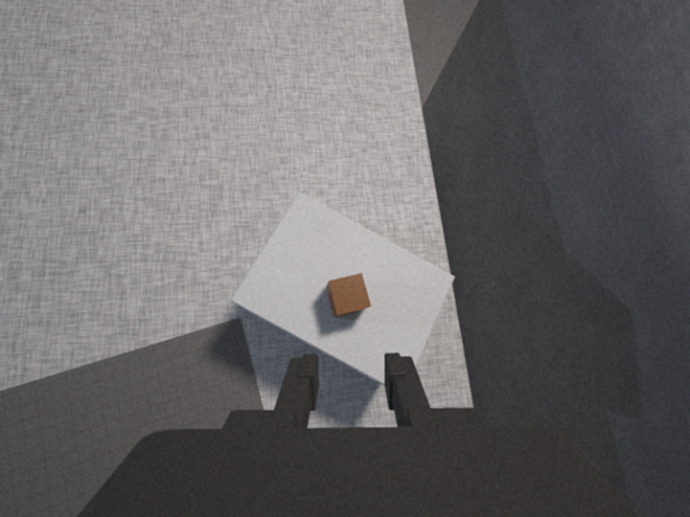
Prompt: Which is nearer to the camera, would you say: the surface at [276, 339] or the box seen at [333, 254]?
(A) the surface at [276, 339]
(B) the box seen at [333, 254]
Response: B

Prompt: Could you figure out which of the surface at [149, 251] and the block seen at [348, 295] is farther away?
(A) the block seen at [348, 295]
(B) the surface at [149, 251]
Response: B

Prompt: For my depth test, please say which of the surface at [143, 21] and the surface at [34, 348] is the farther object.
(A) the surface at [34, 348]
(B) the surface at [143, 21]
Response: B

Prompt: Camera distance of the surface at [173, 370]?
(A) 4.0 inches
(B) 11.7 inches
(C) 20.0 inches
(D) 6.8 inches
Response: B

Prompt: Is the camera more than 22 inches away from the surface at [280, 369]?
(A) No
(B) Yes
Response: A

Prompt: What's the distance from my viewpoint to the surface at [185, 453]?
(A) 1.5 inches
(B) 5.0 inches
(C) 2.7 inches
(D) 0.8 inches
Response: C

